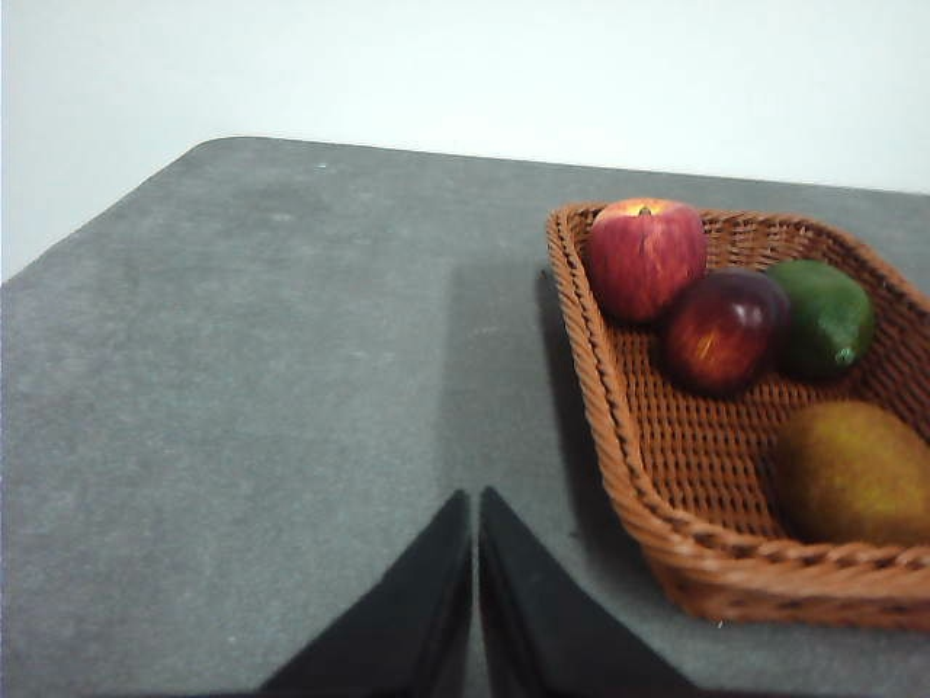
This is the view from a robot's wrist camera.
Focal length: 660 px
hey which is further back, the orange-brown fruit or the green fruit at column 823, row 316 -> The green fruit.
Would the dark purple-red fruit at column 724, row 332 go between two walls 16 centimeters apart? -> Yep.
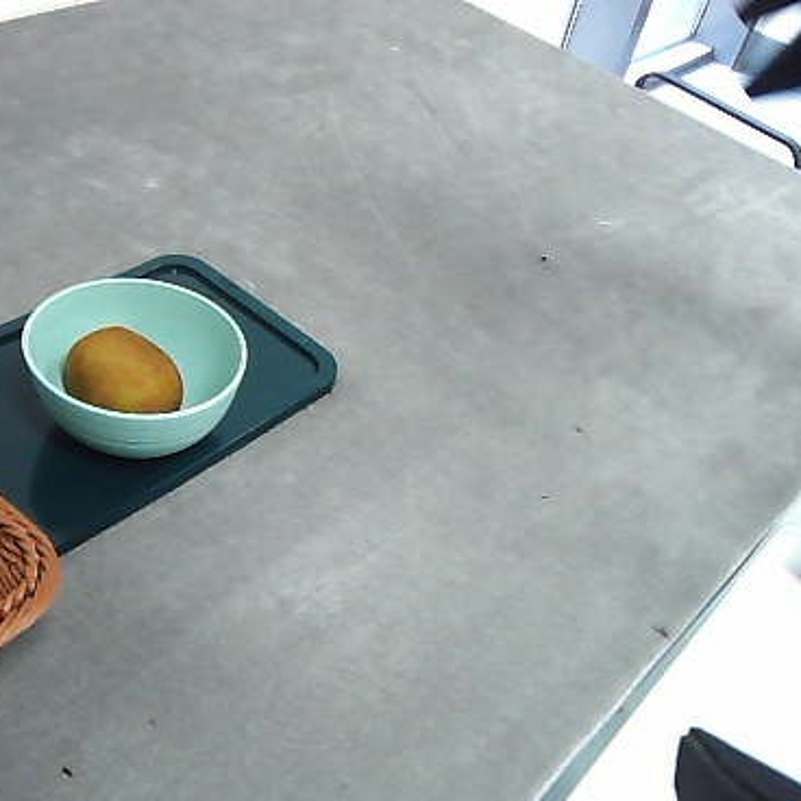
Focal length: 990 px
hey which is further back, the mint-teal bowl or the grey desk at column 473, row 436 -> The grey desk.
Would the orange-brown fruit go between two walls 8 centimeters apart? -> Yep.
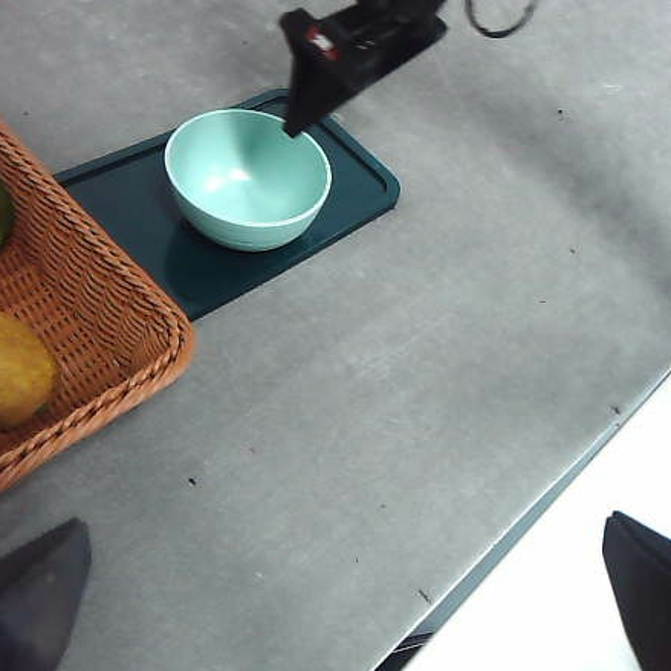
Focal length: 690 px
hey which is further back, the wicker basket or the empty mint-teal bowl -> The empty mint-teal bowl.
Would the empty mint-teal bowl go between two walls 6 centimeters apart? -> Nope.
